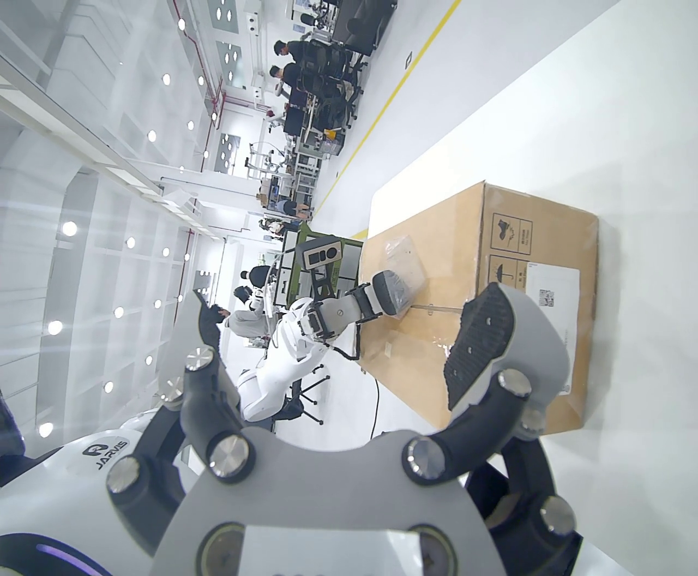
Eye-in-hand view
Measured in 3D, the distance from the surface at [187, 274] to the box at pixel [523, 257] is 7.4 m.
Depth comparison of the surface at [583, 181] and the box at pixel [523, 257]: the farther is the surface at [583, 181].
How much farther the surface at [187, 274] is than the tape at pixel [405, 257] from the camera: 6.1 m.
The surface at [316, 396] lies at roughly 3.6 m from the camera.
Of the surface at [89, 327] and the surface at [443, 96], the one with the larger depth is the surface at [89, 327].
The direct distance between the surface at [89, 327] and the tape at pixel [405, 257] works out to 5.7 m.
